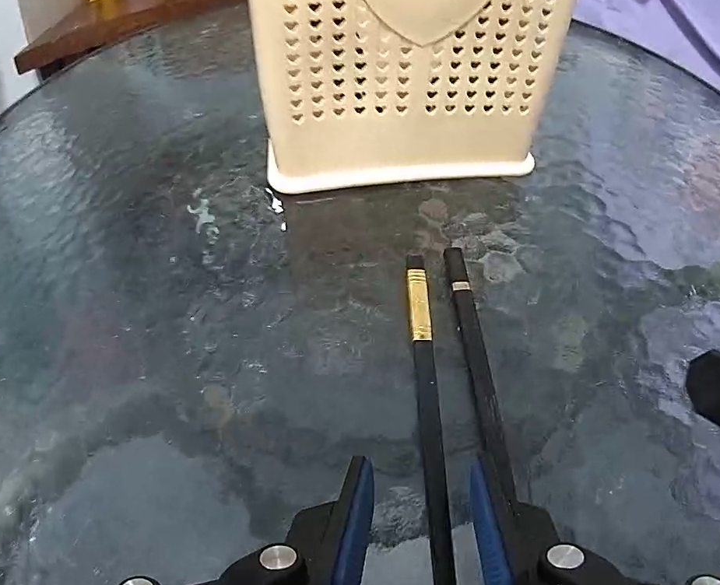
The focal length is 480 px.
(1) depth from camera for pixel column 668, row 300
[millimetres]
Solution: 177 millimetres
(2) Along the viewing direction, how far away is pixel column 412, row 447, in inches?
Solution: 5.5 inches
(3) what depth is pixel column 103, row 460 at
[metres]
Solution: 0.138 metres
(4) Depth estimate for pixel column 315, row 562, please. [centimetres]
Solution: 7.5 centimetres
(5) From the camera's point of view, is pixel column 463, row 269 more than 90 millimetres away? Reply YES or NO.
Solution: YES
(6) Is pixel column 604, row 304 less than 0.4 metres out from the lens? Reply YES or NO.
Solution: YES
